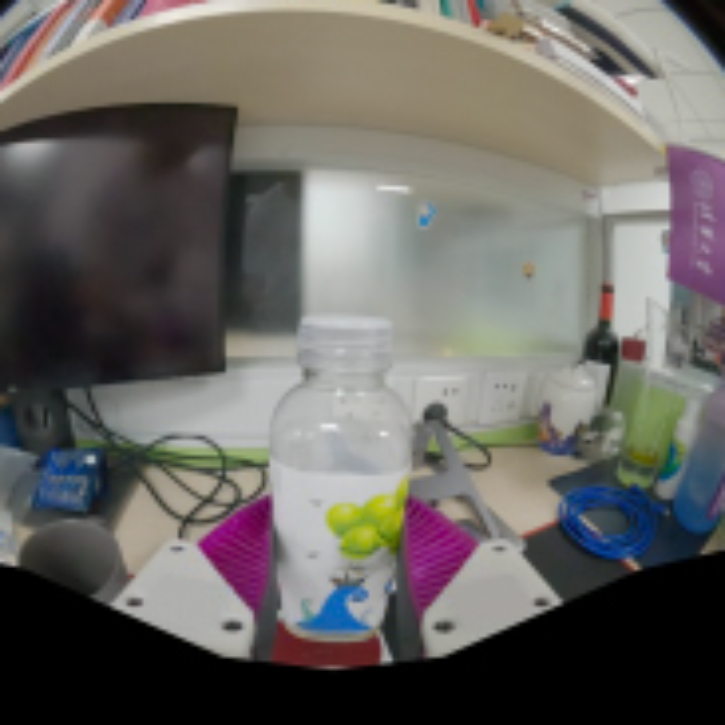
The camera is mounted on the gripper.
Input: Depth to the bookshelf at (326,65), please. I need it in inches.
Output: 8.9 inches
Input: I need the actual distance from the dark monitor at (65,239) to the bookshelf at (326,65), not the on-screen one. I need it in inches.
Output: 12.4 inches
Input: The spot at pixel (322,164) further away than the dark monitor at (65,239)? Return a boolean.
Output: true
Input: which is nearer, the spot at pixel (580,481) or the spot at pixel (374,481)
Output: the spot at pixel (374,481)
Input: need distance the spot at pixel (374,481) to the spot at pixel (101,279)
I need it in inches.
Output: 13.5 inches
